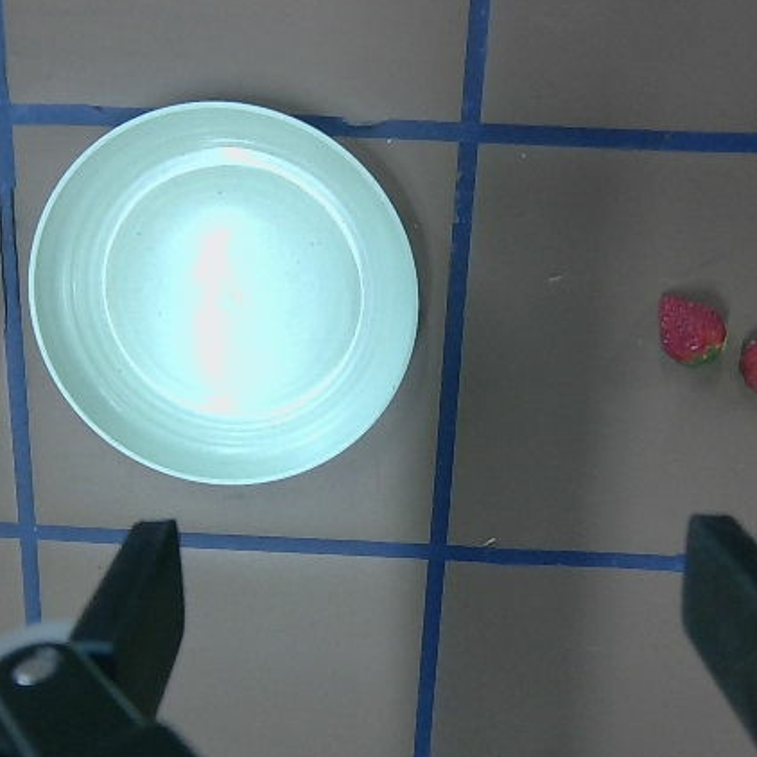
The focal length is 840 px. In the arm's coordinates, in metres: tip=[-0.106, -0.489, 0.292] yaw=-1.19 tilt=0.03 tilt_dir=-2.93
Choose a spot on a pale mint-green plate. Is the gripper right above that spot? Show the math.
Pale mint-green plate: at (223, 273)
Spot straight below the gripper: (408, 284)
Gap right in the picture ≈ -0.095 m
Gap up in the picture ≈ 0.005 m
Picture right, in the arm's axes = (cos(yaw), sin(yaw)) = (cos(-1.19), sin(-1.19)) = (0.372, -0.928)
Picture up, in the arm's axes = (-sin(yaw), cos(yaw)) = (0.928, 0.372)
Move = gap right * picture right + gap up * picture up = -0.095 * (0.372, -0.928) + 0.005 * (0.928, 0.372) = (-0.031, 0.090) m
New position = tip + move = (-0.106, -0.489) + (-0.031, 0.090) = (-0.137, -0.399) m
Distance to move = sqrt((-0.031)^2 + 0.090^2) = 0.095 m
Lined up (within 0.02 m)? 0.095 >= 0.02, so no
